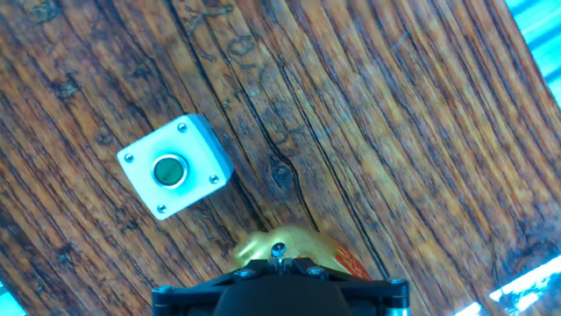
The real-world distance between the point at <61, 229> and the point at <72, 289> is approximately 68 millimeters.
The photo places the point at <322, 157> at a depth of 422 millimeters.
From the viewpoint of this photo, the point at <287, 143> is 419 millimeters away.
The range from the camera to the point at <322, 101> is 413 millimeters.
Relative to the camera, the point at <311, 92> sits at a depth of 412 millimeters.
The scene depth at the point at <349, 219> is 434 millimeters.
